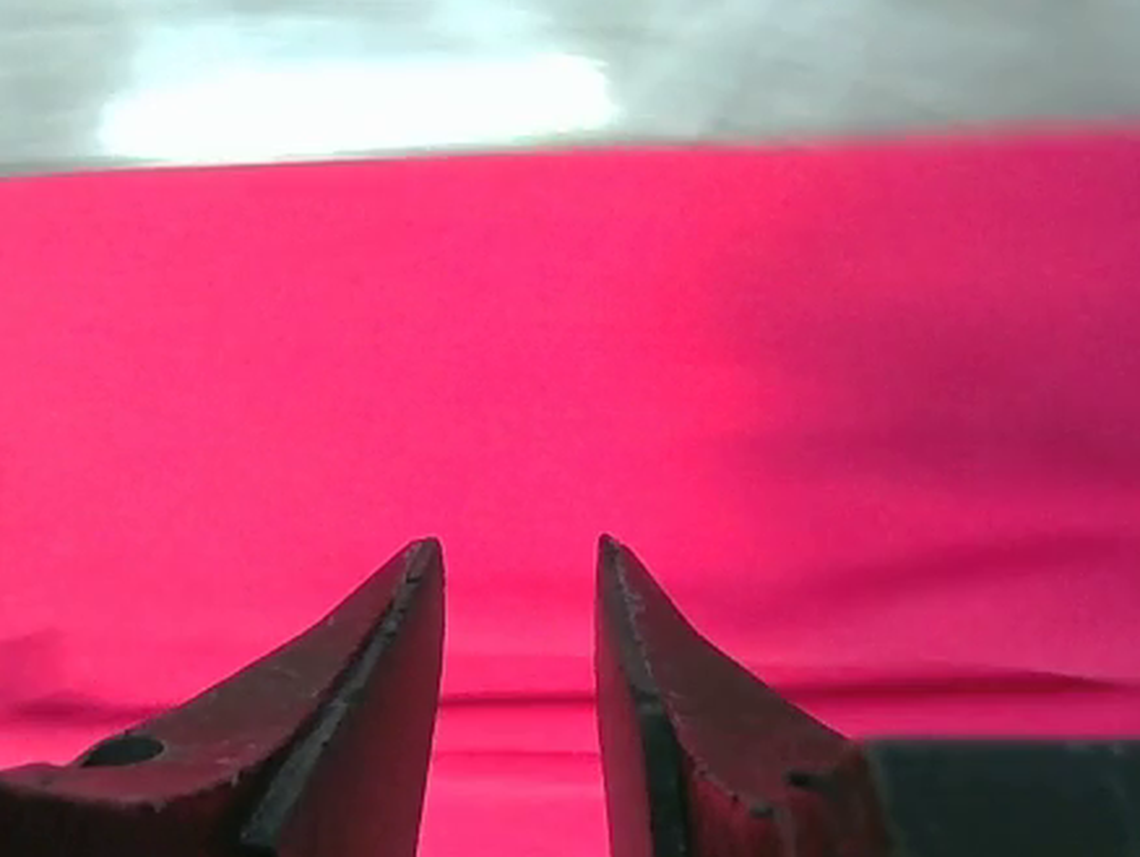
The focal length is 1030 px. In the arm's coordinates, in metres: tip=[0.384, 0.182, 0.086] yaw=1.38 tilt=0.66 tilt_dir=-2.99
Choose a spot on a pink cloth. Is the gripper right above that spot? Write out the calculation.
Pink cloth: at (979, 428)
Going straight down, the gripper lands at: (611, 454)
Gap right in the picture ≈ 0.070 m
Gap up in the picture ≈ 0.010 m
Picture right, in the arm's axes = (cos(yaw), sin(yaw)) = (cos(1.38), sin(1.38)) = (0.190, 0.982)
Picture up, in the arm's axes = (-sin(yaw), cos(yaw)) = (-0.982, 0.190)
Move = gap right × picture right + gap up × picture up = 0.070 × (0.190, 0.982) + 0.010 × (-0.982, 0.190) = (0.003, 0.071) m
Target = tip + move = (0.384, 0.182) + (0.003, 0.071) = (0.387, 0.253) m
Distance to move = √(0.003² + 0.071²) = 0.071 m
Lined up (within 0.02 m)? 0.071 ≥ 0.02, so no
